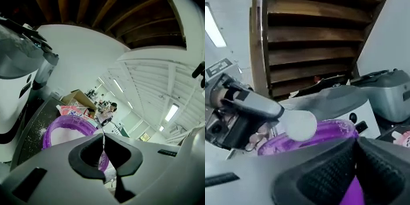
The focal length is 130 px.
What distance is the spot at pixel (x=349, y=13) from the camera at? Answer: Maybe 45.6 in.
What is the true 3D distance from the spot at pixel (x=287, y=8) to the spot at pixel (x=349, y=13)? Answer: They're about 26.1 in apart.
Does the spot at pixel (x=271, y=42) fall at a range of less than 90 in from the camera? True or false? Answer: true
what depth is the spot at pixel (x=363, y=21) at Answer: Close to 48.3 in.
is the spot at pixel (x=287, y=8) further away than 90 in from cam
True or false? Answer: false
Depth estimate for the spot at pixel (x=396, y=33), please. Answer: The camera is 40.5 in from the spot at pixel (x=396, y=33).
